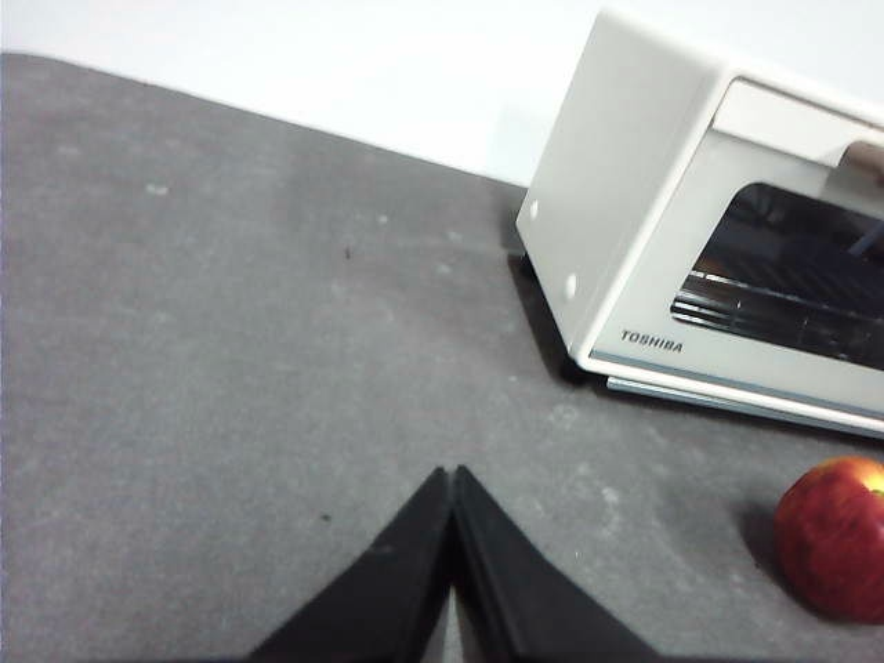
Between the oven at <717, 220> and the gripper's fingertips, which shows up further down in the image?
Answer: The gripper's fingertips
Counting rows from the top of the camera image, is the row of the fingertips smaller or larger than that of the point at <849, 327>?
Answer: Larger
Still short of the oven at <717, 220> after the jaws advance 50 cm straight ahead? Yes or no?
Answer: No
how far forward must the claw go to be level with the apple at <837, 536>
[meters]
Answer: 0.130 m
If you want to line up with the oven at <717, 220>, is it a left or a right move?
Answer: Right
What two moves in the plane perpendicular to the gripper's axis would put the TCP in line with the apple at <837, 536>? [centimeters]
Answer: Right by 17.3 cm and down by 11.6 cm
